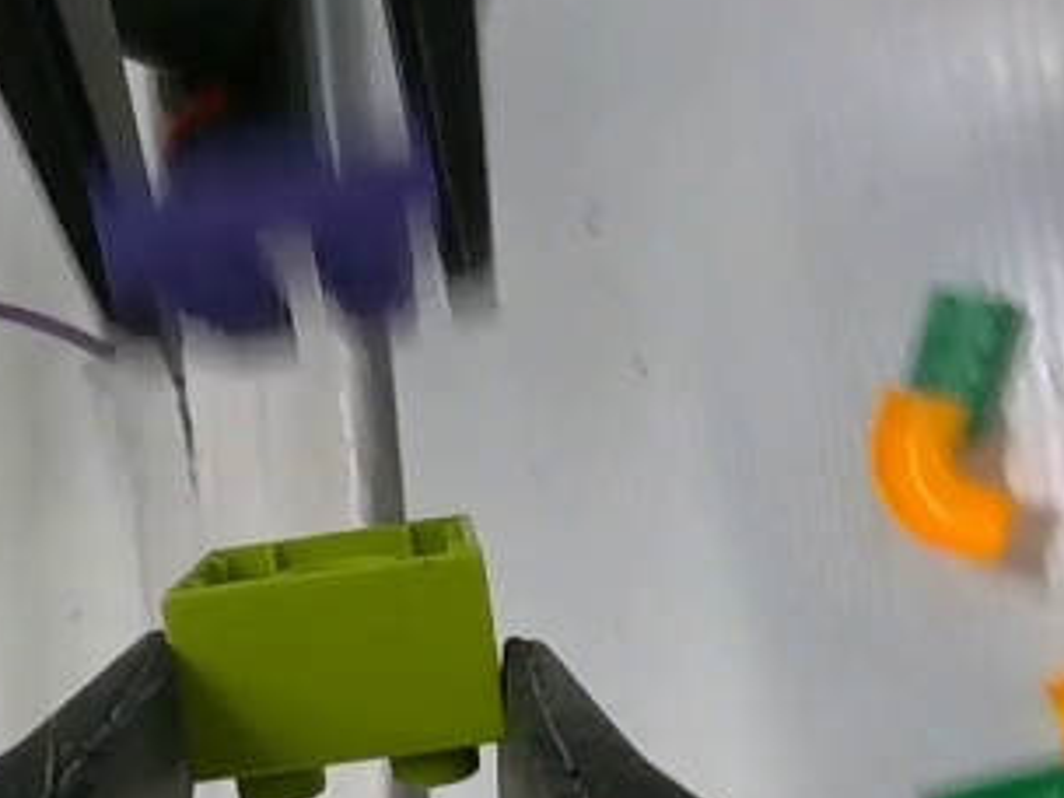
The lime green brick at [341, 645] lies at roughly 131 millimetres from the camera.
